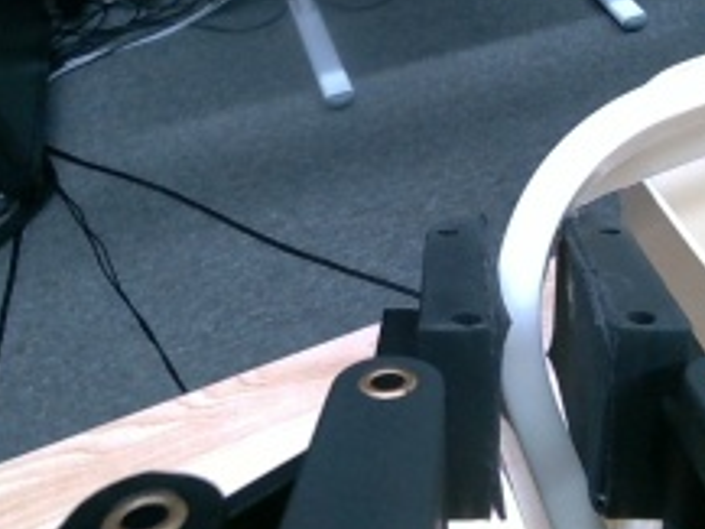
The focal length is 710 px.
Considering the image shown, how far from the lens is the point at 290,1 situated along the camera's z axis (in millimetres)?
1864

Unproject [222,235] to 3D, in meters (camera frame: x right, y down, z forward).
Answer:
(-0.244, -0.058, 1.416)

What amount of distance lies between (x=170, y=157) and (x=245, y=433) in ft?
3.892

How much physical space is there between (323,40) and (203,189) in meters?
0.489

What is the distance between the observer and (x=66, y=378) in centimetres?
127.1

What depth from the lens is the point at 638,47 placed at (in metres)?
1.581

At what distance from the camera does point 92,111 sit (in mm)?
1694

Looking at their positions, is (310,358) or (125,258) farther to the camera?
(125,258)

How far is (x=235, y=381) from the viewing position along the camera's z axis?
497mm

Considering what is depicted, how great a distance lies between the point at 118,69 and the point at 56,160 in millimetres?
308

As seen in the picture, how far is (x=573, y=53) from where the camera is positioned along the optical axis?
5.232ft

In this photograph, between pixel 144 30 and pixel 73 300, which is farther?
pixel 144 30

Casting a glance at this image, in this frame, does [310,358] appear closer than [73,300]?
Yes

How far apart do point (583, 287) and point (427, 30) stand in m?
1.739

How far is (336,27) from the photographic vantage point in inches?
69.81

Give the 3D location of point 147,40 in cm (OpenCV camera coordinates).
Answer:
(-50.5, -56.6, 183.7)

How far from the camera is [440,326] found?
0.260 feet

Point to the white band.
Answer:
(540, 332)
